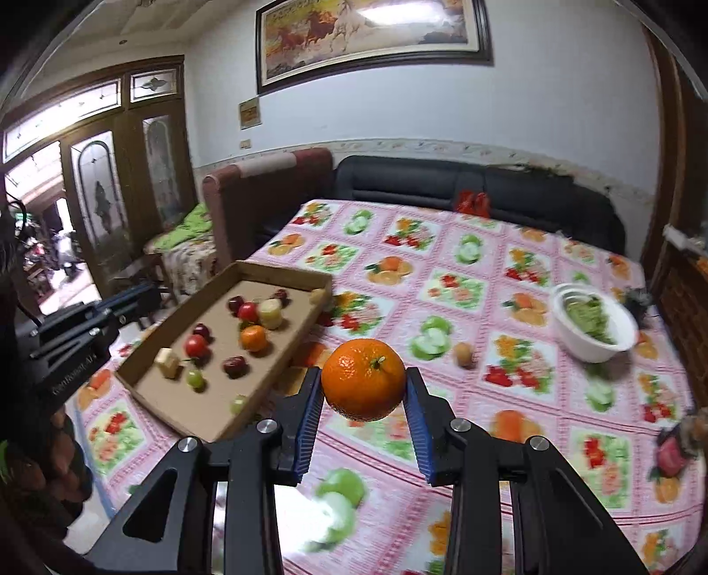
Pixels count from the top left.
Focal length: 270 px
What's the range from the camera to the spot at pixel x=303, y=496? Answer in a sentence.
Its depth is about 18.5 cm.
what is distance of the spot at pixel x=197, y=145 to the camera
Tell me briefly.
Around 245.7 cm.
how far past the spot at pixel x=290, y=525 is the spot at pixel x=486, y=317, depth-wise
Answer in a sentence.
The spot at pixel x=486, y=317 sits 20.3 cm further back.
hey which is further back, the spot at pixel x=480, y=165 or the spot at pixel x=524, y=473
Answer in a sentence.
The spot at pixel x=480, y=165 sits farther back.
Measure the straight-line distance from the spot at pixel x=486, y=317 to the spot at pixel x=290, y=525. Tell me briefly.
Around 35.1 cm, point to point.
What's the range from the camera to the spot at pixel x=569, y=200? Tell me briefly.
Depth: 105.9 cm.
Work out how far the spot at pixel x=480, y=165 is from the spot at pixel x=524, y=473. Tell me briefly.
170.3 cm
